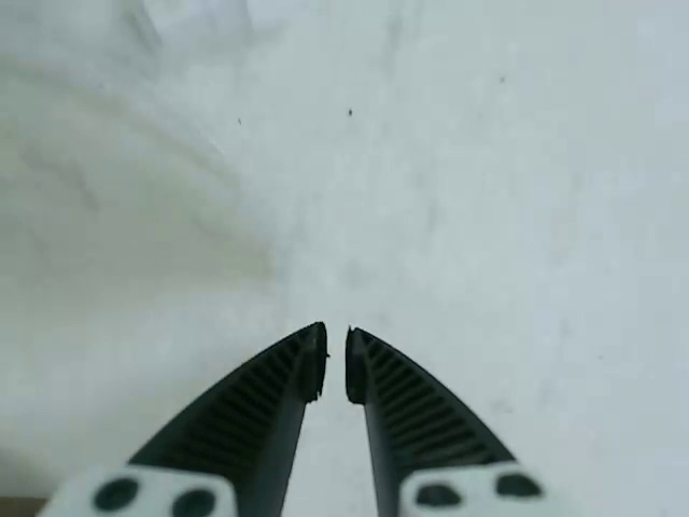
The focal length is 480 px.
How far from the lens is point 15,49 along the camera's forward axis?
12.1 centimetres

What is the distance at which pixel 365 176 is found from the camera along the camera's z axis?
0.15 m

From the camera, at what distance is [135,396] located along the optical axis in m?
0.14

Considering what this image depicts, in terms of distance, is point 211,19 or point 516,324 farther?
point 516,324

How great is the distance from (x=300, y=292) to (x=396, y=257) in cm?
3.3

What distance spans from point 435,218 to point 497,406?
0.250 ft

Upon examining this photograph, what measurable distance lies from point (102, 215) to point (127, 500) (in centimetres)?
8.5

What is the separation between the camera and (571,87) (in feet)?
0.54

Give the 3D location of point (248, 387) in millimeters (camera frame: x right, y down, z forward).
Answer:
(-23, 27, 104)

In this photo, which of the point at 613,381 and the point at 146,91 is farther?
the point at 613,381

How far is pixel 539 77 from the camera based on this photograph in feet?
0.52

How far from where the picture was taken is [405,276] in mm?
161

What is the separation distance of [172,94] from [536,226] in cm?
12.4

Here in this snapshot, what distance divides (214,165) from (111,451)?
9.1 cm

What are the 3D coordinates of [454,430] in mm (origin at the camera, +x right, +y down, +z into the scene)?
(19, 32, 92)

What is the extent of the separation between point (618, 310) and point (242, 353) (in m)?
0.14

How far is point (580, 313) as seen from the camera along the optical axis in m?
0.18

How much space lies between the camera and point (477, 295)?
170 millimetres

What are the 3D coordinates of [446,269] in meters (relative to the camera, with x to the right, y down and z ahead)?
(0.031, 0.004, 0.164)

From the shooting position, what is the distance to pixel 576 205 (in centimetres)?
17.3
